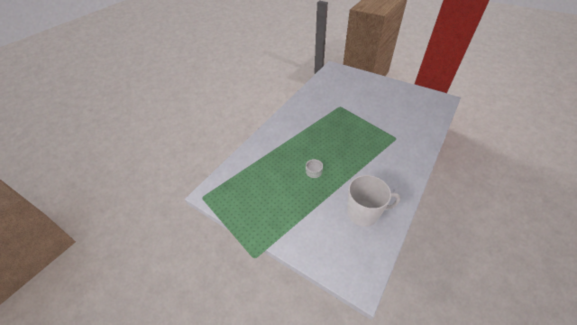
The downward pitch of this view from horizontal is 48°.
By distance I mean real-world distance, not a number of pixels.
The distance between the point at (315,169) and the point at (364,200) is 172 millimetres.
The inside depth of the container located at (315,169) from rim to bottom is 21 millimetres.
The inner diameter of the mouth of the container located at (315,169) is 45 millimetres.
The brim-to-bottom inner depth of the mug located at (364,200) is 94 millimetres.
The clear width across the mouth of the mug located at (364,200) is 95 millimetres.
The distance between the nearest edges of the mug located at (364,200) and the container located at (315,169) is 121 millimetres.
